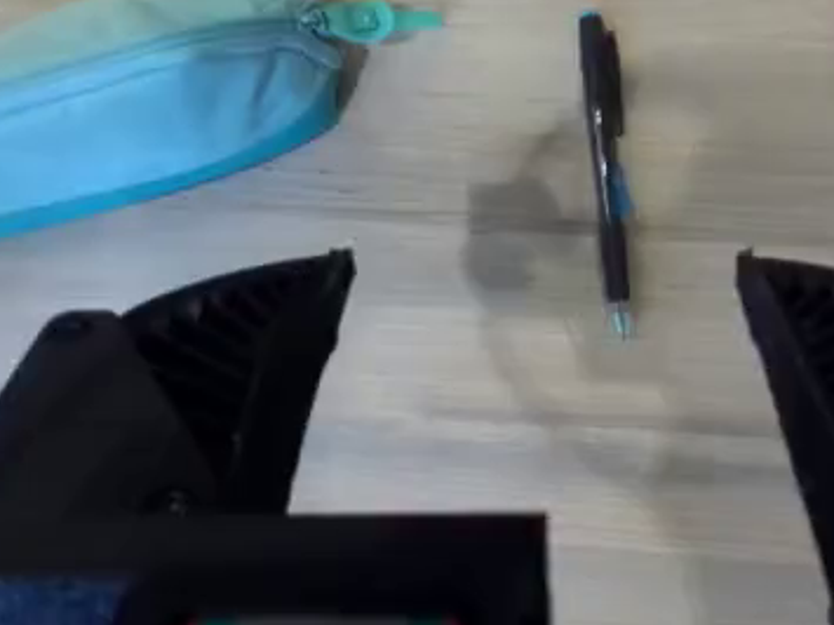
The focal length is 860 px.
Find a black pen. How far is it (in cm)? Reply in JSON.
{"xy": [602, 175], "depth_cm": 38.6}
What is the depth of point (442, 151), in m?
0.40
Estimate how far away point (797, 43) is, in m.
0.38
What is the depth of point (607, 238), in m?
0.39
